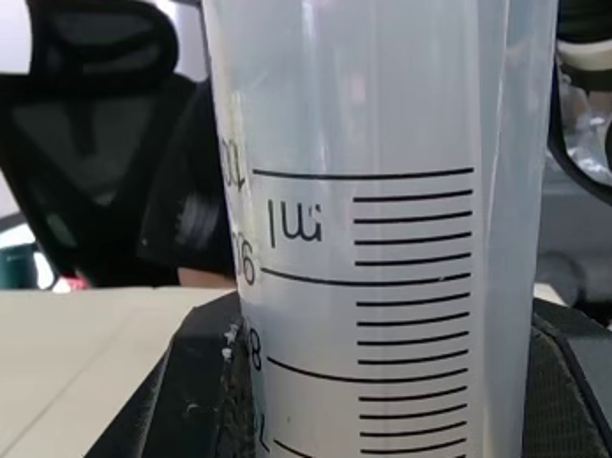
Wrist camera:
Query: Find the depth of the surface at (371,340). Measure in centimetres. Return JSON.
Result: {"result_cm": 7.2}
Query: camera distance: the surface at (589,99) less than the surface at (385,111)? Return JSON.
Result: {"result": false}
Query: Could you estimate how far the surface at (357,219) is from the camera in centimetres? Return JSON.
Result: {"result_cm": 6.9}
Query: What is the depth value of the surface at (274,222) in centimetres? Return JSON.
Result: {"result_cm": 7.4}
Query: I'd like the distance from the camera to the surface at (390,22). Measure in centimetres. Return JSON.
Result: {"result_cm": 6.5}
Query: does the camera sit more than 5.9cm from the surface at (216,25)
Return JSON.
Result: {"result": true}
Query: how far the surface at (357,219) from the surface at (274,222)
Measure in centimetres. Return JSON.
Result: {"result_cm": 1.0}
